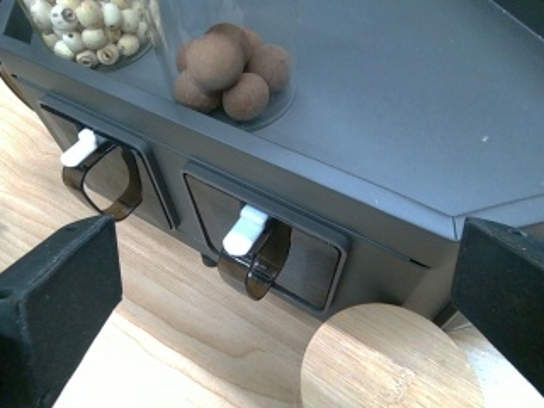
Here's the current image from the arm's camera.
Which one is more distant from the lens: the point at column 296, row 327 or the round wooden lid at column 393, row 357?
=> Looks like the point at column 296, row 327.
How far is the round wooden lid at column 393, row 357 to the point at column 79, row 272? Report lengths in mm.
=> roughly 125 mm
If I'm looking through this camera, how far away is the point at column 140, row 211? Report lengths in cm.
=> The point at column 140, row 211 sits about 25.9 cm away.
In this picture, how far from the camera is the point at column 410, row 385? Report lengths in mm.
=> Approximately 142 mm.
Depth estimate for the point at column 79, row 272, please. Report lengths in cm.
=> Depth: 7.2 cm.
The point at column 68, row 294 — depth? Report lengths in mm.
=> The depth is 68 mm.
